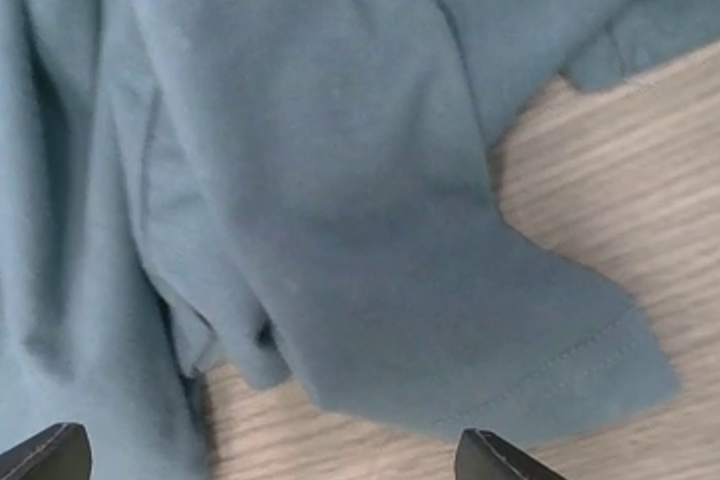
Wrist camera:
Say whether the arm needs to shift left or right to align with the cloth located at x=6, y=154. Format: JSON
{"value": "left"}
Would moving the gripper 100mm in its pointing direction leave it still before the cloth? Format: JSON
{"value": false}
